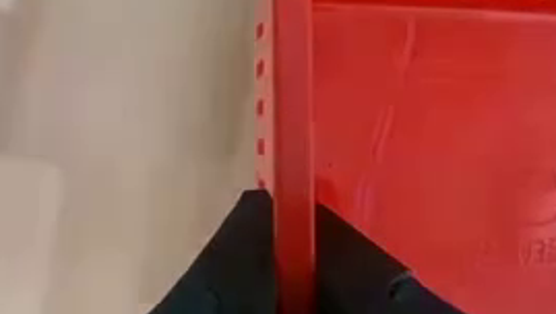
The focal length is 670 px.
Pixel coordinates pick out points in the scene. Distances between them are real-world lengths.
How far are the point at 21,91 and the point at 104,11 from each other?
0.07m

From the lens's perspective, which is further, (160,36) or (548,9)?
(160,36)

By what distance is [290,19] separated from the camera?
0.09 m

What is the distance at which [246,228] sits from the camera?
9.2cm

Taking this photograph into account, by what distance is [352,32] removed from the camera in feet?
0.55

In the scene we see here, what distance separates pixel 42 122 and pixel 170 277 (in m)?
0.11

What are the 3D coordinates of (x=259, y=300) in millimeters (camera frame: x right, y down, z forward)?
(-2, 15, 71)

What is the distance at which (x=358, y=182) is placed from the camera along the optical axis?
170 millimetres

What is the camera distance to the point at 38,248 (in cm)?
35.9

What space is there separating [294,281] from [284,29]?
0.103 feet

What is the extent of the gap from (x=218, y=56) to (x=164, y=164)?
2.82 inches

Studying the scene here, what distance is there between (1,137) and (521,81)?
0.28 meters

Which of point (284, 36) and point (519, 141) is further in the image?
point (519, 141)

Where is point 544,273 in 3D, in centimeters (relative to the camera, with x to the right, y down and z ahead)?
(6.9, 3.0, 18.4)

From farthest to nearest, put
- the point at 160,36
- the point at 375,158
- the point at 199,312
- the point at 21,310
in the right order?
the point at 160,36, the point at 21,310, the point at 375,158, the point at 199,312

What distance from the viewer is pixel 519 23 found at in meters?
0.18

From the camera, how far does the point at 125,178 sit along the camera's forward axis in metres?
0.38

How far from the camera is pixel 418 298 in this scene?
0.07 metres

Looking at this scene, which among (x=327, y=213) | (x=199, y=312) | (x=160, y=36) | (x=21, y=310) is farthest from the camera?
(x=160, y=36)

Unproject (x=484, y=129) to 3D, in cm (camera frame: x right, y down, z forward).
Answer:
(5.3, -0.8, 17.8)

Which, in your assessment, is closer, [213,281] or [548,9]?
[213,281]

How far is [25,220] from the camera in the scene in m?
0.36

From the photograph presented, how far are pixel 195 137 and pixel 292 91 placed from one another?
0.31 meters
